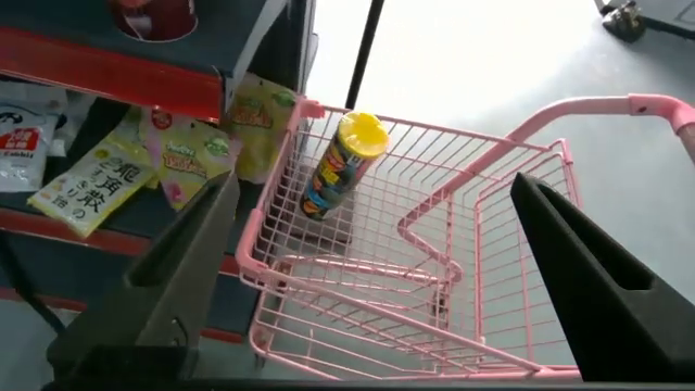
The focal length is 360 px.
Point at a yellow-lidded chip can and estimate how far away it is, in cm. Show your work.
Pixel: (358, 144)
Edge pixels: (322, 156), (361, 176)
Span in the image = √((361 − 322)² + (176 − 156)²) = 44 px
True span ≈ 6.0 cm
Distance = focal length × true span / span in the image = 360 × 6.0 / 44 = 49.1 cm
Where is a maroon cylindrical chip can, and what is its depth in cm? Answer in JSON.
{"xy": [158, 21], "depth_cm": 28.4}
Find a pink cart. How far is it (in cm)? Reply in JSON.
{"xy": [404, 294], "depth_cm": 117.4}
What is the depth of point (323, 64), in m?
1.804
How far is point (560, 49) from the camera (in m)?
2.384
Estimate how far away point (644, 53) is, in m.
2.598
